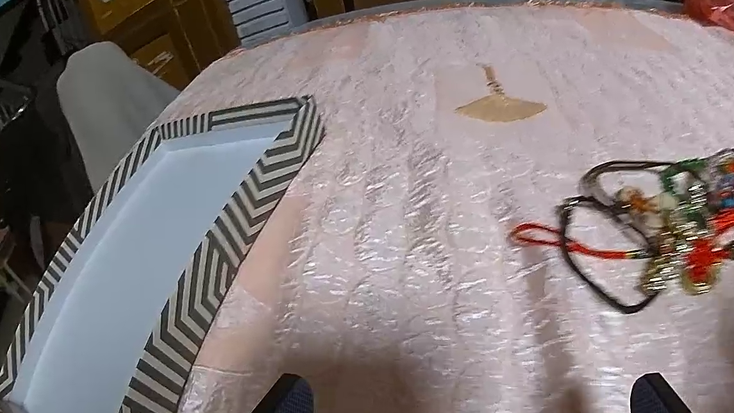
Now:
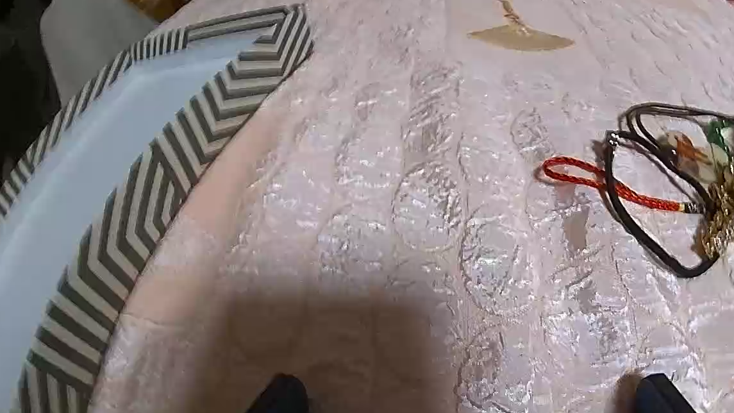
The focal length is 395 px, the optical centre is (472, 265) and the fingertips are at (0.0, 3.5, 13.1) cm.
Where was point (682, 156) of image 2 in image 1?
[633, 209]
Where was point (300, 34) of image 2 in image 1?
[313, 122]
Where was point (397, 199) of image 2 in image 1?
[404, 270]
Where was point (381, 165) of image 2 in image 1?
[390, 242]
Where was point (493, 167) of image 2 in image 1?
[476, 239]
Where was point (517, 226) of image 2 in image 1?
[495, 286]
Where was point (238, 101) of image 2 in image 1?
[270, 190]
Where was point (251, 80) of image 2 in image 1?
[278, 171]
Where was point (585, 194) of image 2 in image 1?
[547, 252]
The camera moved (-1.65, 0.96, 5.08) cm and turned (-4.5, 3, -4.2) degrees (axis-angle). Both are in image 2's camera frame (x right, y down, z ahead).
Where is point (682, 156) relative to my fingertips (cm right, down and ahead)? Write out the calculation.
Same point in image 1: (633, 209)
Lens distortion: too large to triangulate
Estimated depth ≈ 16.6 cm
Right of the camera ≈ 10.1 cm
Down from the camera ≈ -5.2 cm
Offset = (right, down, depth) − fingertips = (10.1, -5.2, 16.6) − (0.0, 3.5, 13.1) = (10.1, -8.7, 3.5) cm
Would closing now pinch that exact spot? no
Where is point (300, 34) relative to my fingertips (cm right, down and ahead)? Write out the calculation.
Same point in image 1: (313, 122)
Lens distortion: too large to triangulate
Estimated depth ≈ 20.7 cm
Right of the camera ≈ -11.2 cm
Down from the camera ≈ -15.0 cm
Offset = (right, down, depth) − fingertips = (-11.2, -15.0, 20.7) − (0.0, 3.5, 13.1) = (-11.2, -18.5, 7.6) cm
Would closing now pinch that exact spot? no
